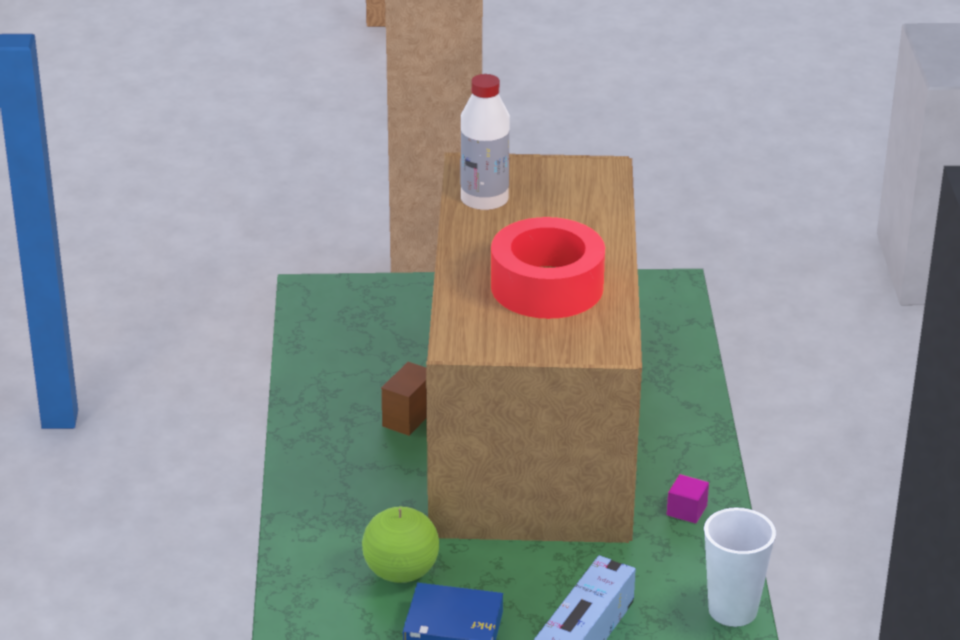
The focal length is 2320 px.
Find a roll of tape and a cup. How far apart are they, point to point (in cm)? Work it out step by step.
Roll of tape: at (547, 285), depth: about 230.7 cm
Cup: at (737, 563), depth: about 222.4 cm
Difference in the image plane: about 32.2 cm
Depth difference = 230.7 - 222.4 = 8.3 cm
Total distance = sqrt(difference in the image plane^2 + depth difference^2) = sqrt(32.2^2 + 8.3^2) = 33.3 cm
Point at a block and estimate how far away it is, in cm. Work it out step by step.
Position in the image: (405, 399)
Opposite edges: (404, 365), (404, 433)
Size in the image = 433 - 365 = 68 px
True size: about 7.5 cm
Distance = focal length * true size / size in the image = 2320 * 7.5 / 68 = 255.9 cm
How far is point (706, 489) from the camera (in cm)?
241.2
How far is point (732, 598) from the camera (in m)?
2.256
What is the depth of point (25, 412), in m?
4.016
